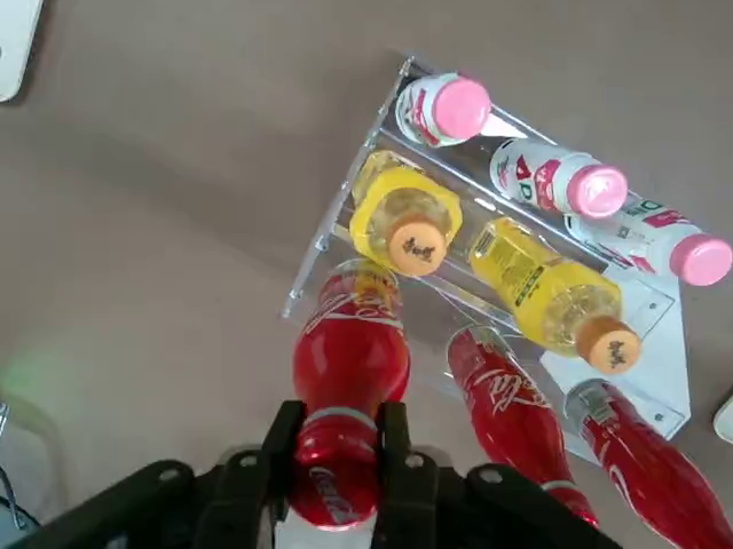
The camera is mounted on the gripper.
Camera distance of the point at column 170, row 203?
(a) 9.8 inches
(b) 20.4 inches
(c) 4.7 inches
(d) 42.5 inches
b
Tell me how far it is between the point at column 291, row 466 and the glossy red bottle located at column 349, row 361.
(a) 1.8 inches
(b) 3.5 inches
a
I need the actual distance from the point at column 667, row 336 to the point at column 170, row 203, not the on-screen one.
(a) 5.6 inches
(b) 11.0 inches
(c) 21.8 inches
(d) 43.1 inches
c
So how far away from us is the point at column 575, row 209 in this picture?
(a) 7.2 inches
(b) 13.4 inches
b
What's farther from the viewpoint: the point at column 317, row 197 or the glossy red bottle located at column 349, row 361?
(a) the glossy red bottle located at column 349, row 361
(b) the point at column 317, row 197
b
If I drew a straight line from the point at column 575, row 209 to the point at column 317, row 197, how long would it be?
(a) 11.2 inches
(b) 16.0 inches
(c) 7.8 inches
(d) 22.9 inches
a
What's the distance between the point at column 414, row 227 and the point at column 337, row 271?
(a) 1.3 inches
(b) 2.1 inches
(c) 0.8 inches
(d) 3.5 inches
b
